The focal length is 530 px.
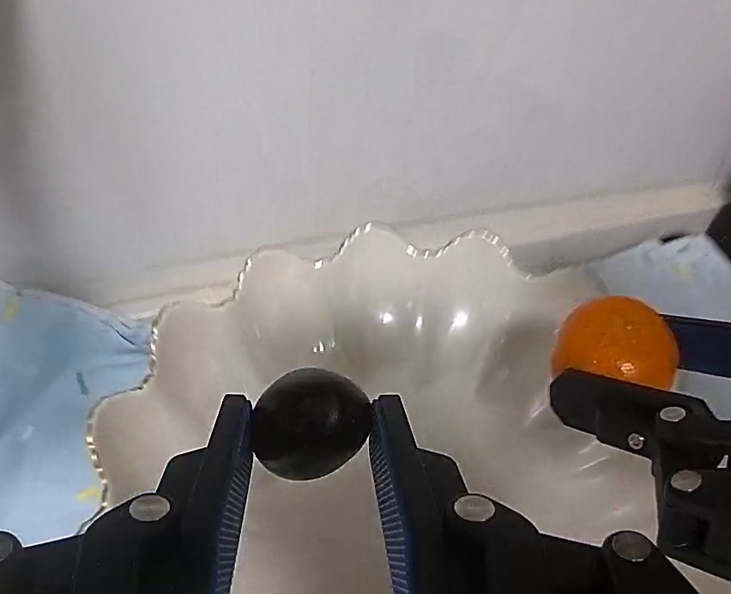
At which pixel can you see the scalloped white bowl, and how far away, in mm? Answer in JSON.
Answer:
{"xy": [403, 311], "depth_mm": 293}

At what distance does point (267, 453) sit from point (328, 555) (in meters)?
0.133

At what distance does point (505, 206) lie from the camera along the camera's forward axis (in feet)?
1.095

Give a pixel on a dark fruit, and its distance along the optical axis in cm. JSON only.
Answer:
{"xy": [313, 422], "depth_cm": 11.3}

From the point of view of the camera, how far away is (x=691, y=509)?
82 mm

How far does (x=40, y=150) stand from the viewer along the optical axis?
204 mm

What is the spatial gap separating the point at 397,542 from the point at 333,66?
21.1 cm

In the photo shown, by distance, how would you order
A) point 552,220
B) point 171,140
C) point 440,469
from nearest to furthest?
point 440,469
point 171,140
point 552,220

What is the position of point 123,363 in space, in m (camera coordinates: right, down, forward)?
(-0.136, 0.039, 0.275)

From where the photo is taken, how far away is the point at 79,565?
0.194ft

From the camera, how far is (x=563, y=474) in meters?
0.248

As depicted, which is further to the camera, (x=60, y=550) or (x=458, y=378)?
(x=458, y=378)

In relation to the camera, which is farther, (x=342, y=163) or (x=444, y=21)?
(x=342, y=163)

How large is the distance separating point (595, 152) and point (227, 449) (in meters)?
0.322

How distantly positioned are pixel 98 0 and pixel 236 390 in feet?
0.643

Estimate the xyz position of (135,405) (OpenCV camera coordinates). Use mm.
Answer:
(-98, 48, 208)

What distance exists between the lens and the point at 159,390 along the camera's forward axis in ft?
0.731

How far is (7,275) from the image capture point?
241 millimetres

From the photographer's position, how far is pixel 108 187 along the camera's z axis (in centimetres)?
23.2
